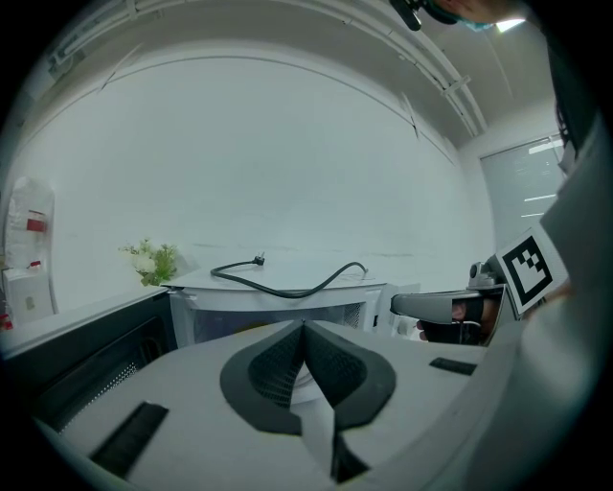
proximity winner the spot at (270, 302) vs the spot at (238, 194)	The spot at (270, 302)
the spot at (238, 194) to the spot at (270, 302) dist	44.2 centimeters
the spot at (297, 148) camera range	56.1 centimeters
the spot at (192, 230)-to-spot at (401, 271) depth gap	31.7 centimeters
